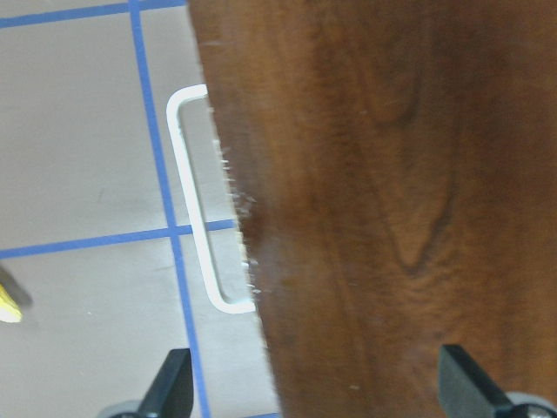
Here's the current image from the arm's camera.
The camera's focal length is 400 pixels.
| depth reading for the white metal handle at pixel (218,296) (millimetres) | 460 |
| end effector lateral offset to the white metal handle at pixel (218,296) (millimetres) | left 86 |
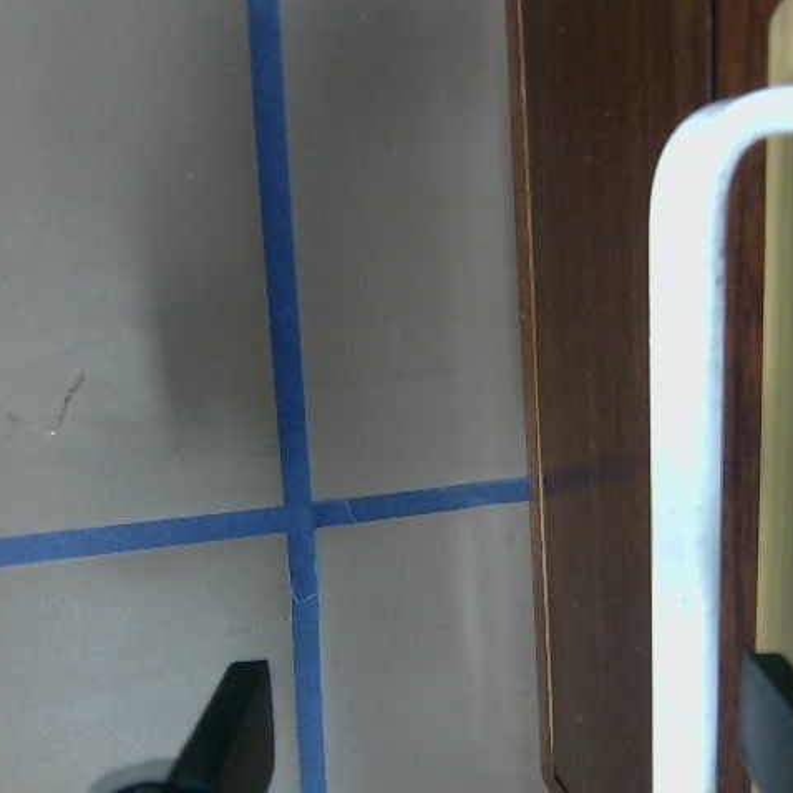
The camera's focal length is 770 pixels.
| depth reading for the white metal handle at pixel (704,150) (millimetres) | 123 |
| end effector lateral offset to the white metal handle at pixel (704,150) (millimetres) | right 30 |
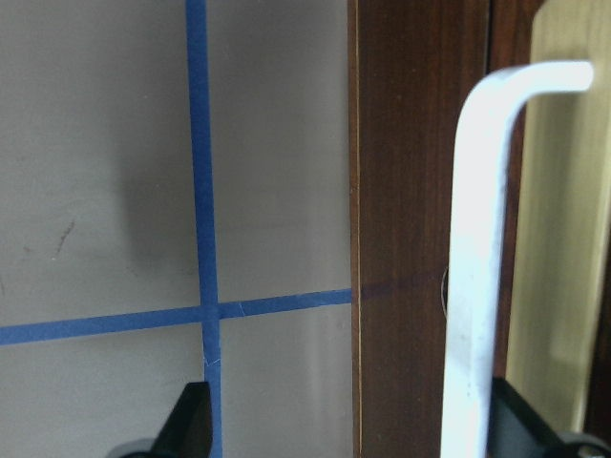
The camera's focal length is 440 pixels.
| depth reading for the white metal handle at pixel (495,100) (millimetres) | 106 |
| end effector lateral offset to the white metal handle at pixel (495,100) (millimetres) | right 33 |
